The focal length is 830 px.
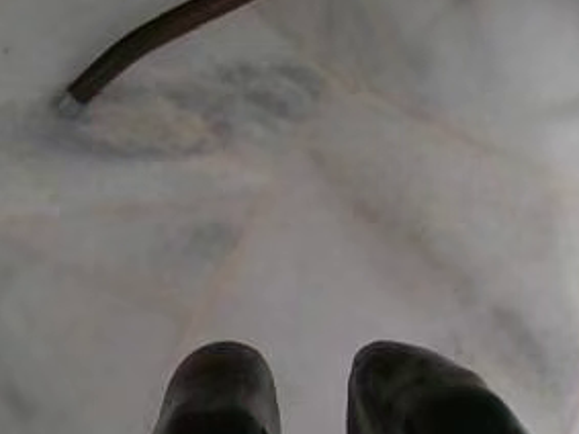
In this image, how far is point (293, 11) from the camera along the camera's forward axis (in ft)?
2.632

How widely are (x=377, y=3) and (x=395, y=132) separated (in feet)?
0.435

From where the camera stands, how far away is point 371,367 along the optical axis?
10.5 cm

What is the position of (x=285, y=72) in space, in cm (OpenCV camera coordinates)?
(-0.7, -13.0, 77.8)

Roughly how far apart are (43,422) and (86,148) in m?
0.249

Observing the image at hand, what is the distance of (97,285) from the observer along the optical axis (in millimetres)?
704

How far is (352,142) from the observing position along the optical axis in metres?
0.756

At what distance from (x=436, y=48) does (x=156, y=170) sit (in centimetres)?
28.2

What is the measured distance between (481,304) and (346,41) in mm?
272

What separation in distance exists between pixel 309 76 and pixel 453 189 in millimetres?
166

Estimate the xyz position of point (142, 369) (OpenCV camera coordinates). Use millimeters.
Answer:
(-126, 129, 682)

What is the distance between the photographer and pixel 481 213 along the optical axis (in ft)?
2.423

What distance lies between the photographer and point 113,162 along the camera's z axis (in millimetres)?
743

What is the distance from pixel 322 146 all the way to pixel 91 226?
21.8cm

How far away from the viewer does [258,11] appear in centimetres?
80.3

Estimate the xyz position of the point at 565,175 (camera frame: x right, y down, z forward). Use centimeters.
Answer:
(24.0, -3.4, 75.5)

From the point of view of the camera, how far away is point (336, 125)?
76.1 cm

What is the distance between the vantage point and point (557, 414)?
0.679 meters
